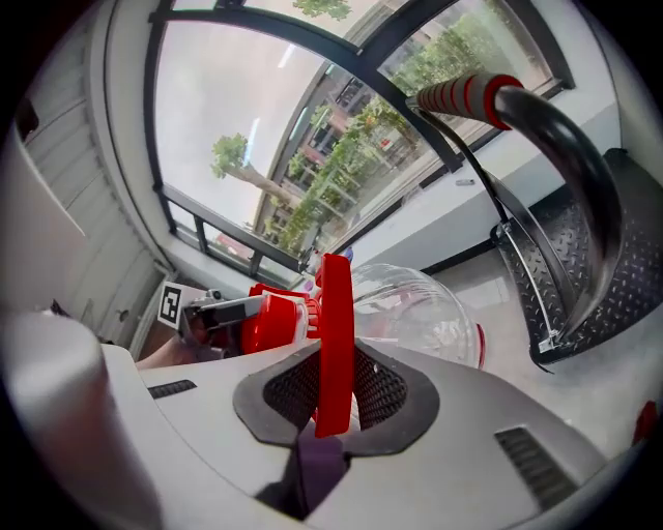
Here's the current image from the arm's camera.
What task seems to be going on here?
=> Handling a clear plastic jug
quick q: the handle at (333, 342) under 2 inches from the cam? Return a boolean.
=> False
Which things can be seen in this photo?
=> Clear jug, red plastic part, black cart, windows, trees
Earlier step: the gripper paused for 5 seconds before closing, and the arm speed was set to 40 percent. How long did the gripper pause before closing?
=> The gripper paused for 5 seconds before closing.
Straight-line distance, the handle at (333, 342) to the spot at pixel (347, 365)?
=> 0.7 inches.
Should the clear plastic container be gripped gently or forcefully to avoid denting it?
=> Gently
